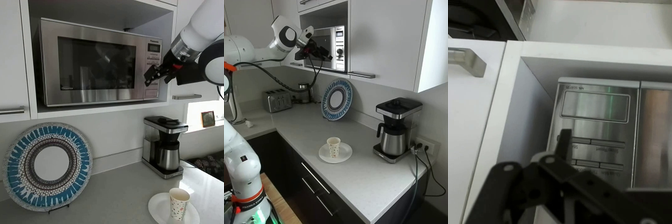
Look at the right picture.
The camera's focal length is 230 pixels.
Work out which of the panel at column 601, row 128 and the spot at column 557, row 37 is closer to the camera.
The panel at column 601, row 128 is closer to the camera.
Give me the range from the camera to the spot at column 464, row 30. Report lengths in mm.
About 554 millimeters from the camera.
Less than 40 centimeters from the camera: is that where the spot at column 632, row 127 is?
yes
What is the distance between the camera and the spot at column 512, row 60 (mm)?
Roughly 255 millimeters.
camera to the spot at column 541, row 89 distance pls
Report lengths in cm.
About 31 centimeters from the camera.
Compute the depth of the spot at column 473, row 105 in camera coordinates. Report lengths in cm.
Estimated at 25 centimeters.
